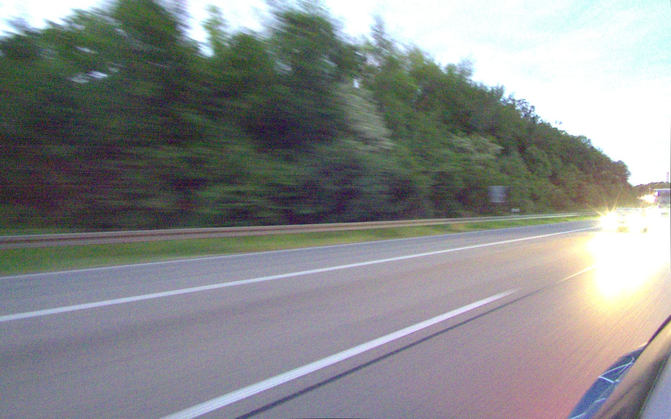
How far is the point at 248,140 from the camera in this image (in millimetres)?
26190

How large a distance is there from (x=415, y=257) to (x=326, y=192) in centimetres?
1627

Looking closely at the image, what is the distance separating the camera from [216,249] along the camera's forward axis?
35.9 ft

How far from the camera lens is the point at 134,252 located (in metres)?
9.82

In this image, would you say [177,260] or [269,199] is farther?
[269,199]

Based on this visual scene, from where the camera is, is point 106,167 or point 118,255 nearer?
point 118,255

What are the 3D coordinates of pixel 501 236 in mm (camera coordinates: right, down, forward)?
(8346, 1478, 16957)

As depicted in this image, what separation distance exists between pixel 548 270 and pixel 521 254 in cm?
265

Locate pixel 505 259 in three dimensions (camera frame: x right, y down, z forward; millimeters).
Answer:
(4893, 1464, 9755)

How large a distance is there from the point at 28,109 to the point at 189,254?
27.0 metres

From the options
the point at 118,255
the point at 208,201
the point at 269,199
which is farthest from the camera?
the point at 269,199

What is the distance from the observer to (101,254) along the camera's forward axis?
9330mm

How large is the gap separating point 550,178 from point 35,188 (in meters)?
73.5

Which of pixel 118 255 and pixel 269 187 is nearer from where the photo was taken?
pixel 118 255

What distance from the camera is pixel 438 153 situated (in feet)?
128

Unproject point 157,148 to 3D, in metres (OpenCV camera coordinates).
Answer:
(-11.74, -3.70, 23.43)

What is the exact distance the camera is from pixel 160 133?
2544 cm

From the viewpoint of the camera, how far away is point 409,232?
57.9 ft

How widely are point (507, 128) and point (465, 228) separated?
40.3 metres

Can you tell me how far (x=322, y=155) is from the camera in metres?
26.7

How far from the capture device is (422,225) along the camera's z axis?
19.6 metres

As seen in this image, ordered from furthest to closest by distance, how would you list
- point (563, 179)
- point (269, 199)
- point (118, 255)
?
point (563, 179)
point (269, 199)
point (118, 255)

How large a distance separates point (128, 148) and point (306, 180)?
11799 millimetres
